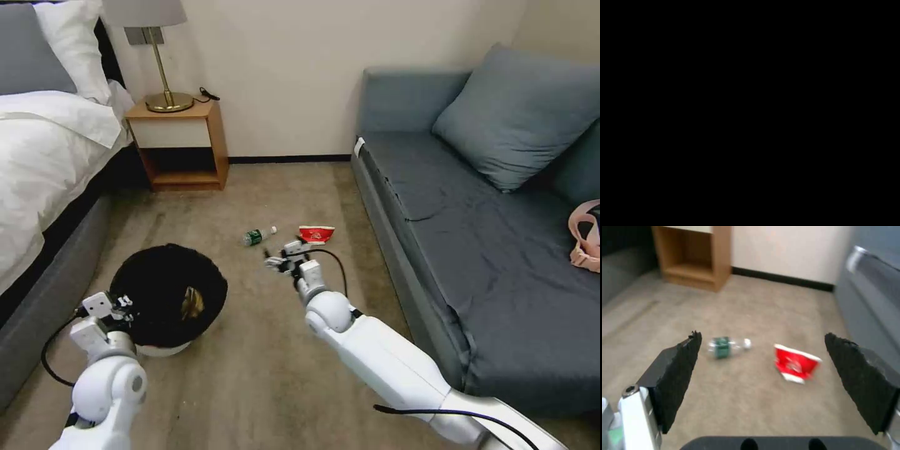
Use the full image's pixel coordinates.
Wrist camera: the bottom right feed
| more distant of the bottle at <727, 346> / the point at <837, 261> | point at <837, 261> |
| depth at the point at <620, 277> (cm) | 91 |
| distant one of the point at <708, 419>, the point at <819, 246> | point at <819, 246> |
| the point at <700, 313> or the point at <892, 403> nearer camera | point at <892, 403> |
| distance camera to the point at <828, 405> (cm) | 51 |
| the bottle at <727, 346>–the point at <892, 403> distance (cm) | 54 |
